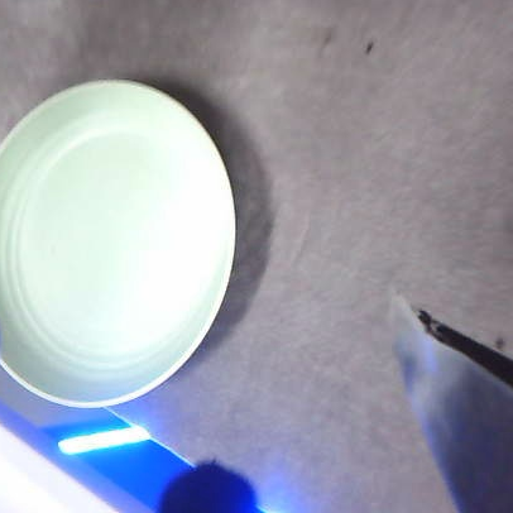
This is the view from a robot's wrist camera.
the plate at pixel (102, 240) sideways distance from gripper ... left by 0.061 m
TCP to the plate along tool axis ... 0.217 m
